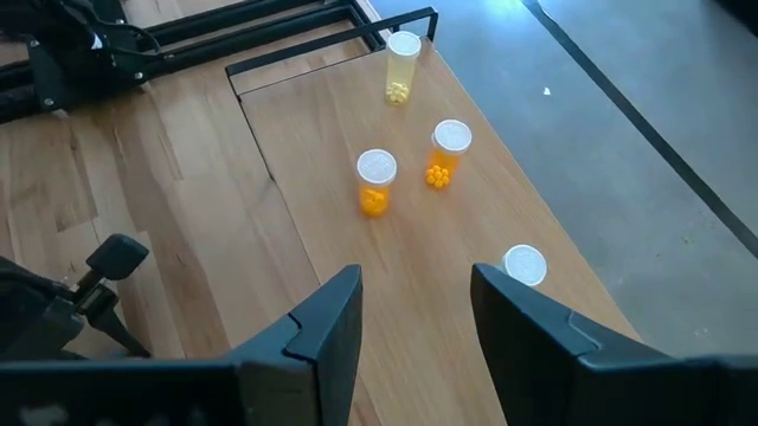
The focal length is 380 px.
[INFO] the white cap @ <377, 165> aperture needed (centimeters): 2.6
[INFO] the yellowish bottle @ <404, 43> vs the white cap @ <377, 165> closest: white cap
